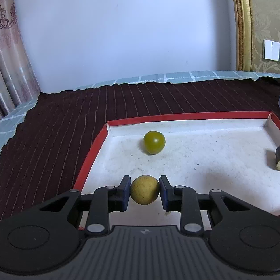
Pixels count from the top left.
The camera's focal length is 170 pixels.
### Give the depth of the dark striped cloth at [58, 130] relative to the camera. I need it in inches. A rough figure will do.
14 inches

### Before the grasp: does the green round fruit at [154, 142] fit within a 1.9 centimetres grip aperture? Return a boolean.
false

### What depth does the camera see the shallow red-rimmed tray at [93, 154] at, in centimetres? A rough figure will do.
24 centimetres

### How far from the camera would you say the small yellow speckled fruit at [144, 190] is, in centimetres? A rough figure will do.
12 centimetres

